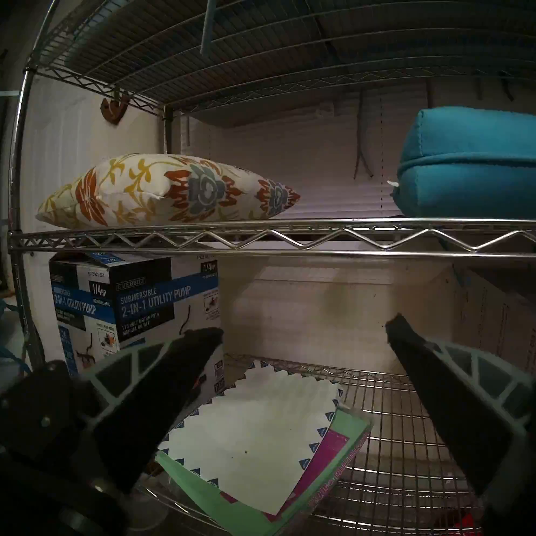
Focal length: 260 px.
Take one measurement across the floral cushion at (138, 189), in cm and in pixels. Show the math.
True size ≈ 37.7 cm
Edge pixels: (52, 193), (280, 183)
Apparent size = √((280 - 52)² + (193 - 183)²) = 228 px
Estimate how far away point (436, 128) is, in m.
0.172
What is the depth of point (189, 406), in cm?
47.8
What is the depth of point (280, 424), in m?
0.428
